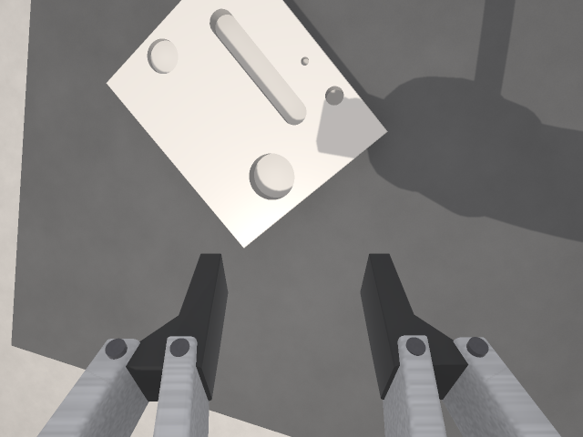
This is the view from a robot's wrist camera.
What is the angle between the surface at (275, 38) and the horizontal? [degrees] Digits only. 0
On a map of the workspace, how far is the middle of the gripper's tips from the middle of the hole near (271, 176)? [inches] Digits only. 1.8
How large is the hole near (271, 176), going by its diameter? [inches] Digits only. 1.3
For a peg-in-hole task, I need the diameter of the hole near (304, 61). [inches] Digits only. 0.2
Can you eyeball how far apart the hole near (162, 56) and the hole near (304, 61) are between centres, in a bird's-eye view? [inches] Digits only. 4.1
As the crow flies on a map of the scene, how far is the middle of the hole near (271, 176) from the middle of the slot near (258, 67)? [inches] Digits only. 3.0
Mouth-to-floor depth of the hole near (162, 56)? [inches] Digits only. 0.2
